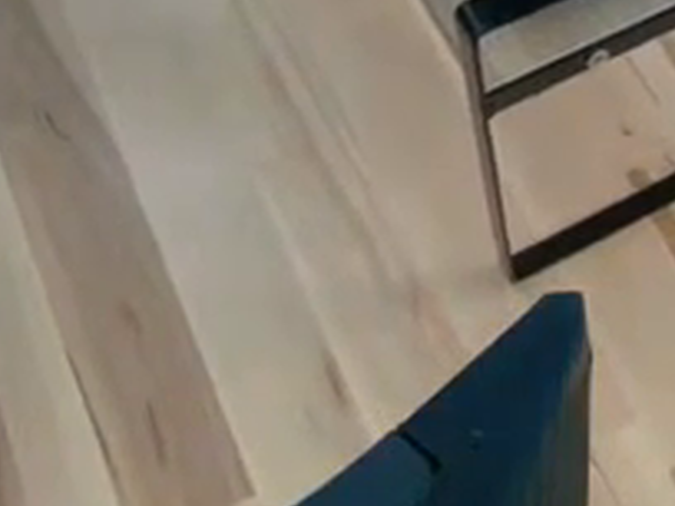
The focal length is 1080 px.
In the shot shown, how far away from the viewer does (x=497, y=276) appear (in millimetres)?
428

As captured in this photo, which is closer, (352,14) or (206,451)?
(206,451)

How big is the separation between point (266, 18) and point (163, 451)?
0.187 metres

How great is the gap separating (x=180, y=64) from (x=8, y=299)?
116mm

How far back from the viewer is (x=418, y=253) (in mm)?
436

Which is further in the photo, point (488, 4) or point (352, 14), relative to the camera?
point (352, 14)

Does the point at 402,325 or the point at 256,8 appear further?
the point at 256,8

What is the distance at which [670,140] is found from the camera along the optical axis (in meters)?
0.434

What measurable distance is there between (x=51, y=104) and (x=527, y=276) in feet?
0.701

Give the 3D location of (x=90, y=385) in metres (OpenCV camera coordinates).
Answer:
(-0.087, 0.048, 0.441)

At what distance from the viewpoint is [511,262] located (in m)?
0.418

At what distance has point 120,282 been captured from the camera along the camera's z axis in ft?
1.489

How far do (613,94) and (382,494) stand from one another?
1.323 ft

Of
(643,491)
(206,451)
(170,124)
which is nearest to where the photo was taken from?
(643,491)

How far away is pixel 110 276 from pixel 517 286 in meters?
0.158

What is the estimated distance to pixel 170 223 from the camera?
46.0cm

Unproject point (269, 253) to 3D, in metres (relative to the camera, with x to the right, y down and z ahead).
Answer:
(-0.024, -0.001, 0.448)

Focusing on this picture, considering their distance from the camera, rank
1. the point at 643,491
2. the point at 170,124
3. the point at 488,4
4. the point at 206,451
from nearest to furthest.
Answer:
1. the point at 488,4
2. the point at 643,491
3. the point at 206,451
4. the point at 170,124

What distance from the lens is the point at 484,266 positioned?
1.411 ft

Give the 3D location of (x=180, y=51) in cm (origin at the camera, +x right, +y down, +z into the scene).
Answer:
(-6.5, -8.8, 48.9)

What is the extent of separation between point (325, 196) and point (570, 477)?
37.1cm

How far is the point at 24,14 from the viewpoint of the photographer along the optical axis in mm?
508

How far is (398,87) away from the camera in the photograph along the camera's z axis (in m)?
0.465
